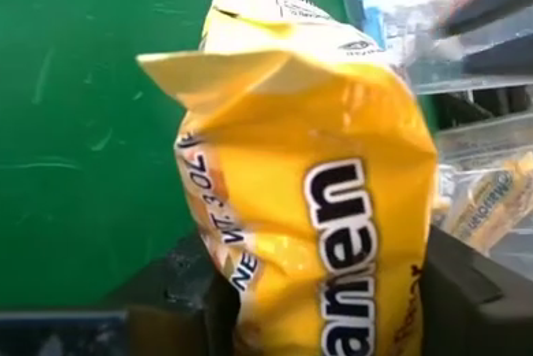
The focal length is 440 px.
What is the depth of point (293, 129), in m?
0.062
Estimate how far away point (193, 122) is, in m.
0.064
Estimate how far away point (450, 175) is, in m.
0.389
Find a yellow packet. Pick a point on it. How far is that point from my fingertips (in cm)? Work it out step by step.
Where the fingertips would meet: pixel (308, 214), depth ~ 11.0 cm
Yellow packet: pixel (306, 296), depth ~ 6.7 cm
Forward = object depth - fingertip depth = 6.7 - 11.0 = -4.3 cm
Right of the fingertips ~ -0.4 cm
Down from the fingertips ~ 0.5 cm
Distance = sqrt(forward**2 + right**2 + down**2) = sqrt((-4.3)**2 + (-0.4)**2 + 0.5**2) = 4.3 cm
